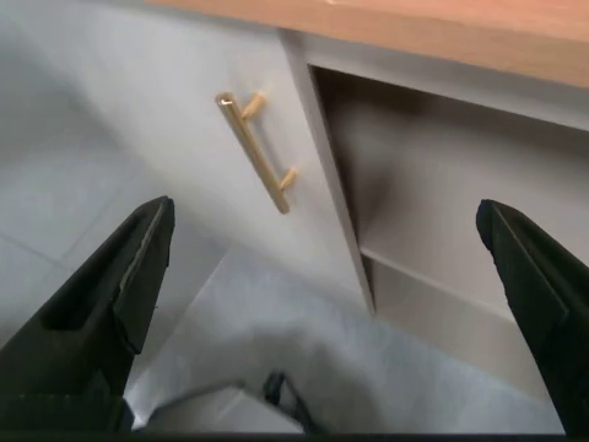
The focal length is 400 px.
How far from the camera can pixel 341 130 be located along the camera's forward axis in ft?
1.961

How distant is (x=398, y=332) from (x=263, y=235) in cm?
40.4

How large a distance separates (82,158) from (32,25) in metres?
0.257

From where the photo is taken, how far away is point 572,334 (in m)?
0.082

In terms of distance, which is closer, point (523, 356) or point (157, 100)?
point (157, 100)

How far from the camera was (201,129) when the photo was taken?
37.4 centimetres

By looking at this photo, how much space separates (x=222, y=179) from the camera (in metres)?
0.481

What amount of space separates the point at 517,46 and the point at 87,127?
61.1 cm

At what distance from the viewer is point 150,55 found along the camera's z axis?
300 mm

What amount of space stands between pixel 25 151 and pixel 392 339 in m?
0.722

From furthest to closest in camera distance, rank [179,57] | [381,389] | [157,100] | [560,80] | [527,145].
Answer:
1. [381,389]
2. [527,145]
3. [157,100]
4. [179,57]
5. [560,80]

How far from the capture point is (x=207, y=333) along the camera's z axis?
94.7cm

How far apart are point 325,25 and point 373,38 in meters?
0.022

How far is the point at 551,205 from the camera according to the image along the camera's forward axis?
0.479 meters

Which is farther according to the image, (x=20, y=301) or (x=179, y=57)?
(x=20, y=301)

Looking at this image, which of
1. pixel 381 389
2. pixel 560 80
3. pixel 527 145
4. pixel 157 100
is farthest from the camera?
pixel 381 389

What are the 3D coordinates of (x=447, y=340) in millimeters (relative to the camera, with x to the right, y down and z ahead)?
(265, 207, 693)

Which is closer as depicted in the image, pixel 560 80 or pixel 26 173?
pixel 560 80

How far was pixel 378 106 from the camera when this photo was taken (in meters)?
0.601

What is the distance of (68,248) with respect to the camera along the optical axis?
66.0 centimetres

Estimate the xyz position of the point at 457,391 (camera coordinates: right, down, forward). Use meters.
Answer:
(0.309, 0.323, 0.759)

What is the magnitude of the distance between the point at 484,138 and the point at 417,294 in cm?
31.5

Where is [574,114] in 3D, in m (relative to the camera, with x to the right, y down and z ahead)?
(0.118, -0.045, 0.167)
